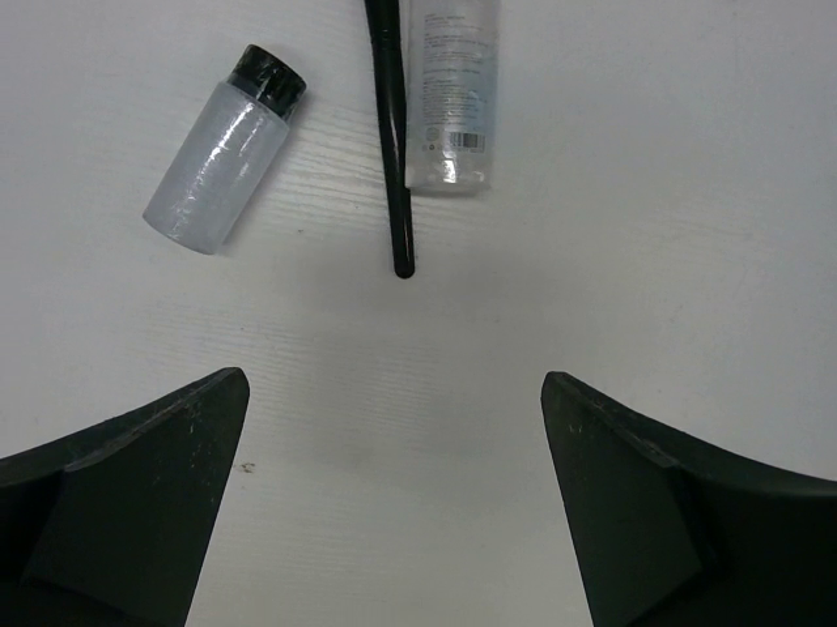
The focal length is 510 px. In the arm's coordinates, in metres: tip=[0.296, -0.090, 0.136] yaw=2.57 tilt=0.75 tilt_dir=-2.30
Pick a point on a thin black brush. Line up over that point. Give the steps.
Thin black brush: at (391, 144)
Spot straight below the gripper: (371, 321)
Gap right in the image ≈ 0.010 m
Gap up in the image ≈ 0.086 m
Image right, in the arm's axes = (cos(yaw), sin(yaw)) = (cos(2.57), sin(2.57)) = (-0.841, 0.541)
Image up, in the arm's axes = (-sin(yaw), cos(yaw)) = (-0.541, -0.841)
Move = gap right × image right + gap up × image up = 0.010 × (-0.841, 0.541) + 0.086 × (-0.541, -0.841) = (-0.055, -0.067) m
New position = tip + move = (0.296, -0.090) + (-0.055, -0.067) = (0.241, -0.157) m
Length of the move = √((-0.055)² + (-0.067)²) = 0.087 m
Lined up before the move (within 0.02 m)? 0.087 ≥ 0.02, so no
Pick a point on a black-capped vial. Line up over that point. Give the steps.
Black-capped vial: at (222, 162)
Spot straight below the gripper: (371, 321)
Gap right in the image ≈ -0.064 m
Gap up in the image ≈ 0.074 m
Image right, in the arm's axes = (cos(yaw), sin(yaw)) = (cos(2.57), sin(2.57)) = (-0.841, 0.541)
Image up, in the arm's axes = (-sin(yaw), cos(yaw)) = (-0.541, -0.841)
Move = gap right × image right + gap up × image up = -0.064 × (-0.841, 0.541) + 0.074 × (-0.541, -0.841) = (0.014, -0.097) m
New position = tip + move = (0.296, -0.090) + (0.014, -0.097) = (0.310, -0.187) m
Length of the move = √(0.014² + (-0.097)²) = 0.098 m
Lined up before the move (within 0.02 m)? 0.098 ≥ 0.02, so no
